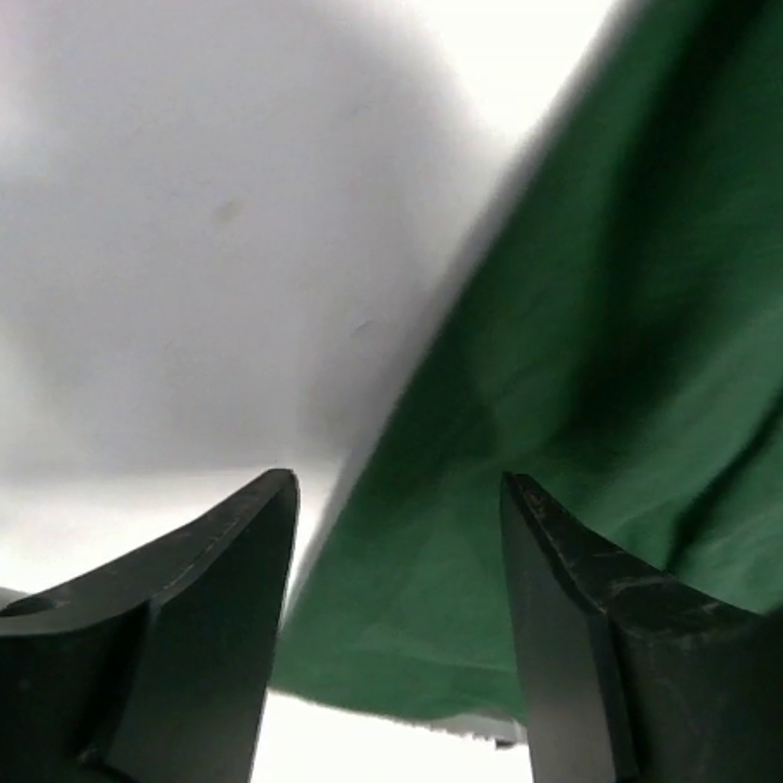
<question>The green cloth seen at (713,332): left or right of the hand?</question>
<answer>Right</answer>
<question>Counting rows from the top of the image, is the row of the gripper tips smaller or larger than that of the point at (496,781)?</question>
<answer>Smaller</answer>
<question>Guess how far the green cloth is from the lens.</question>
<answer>Around 4.9 inches</answer>
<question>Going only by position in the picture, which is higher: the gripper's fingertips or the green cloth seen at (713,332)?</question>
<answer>The green cloth seen at (713,332)</answer>
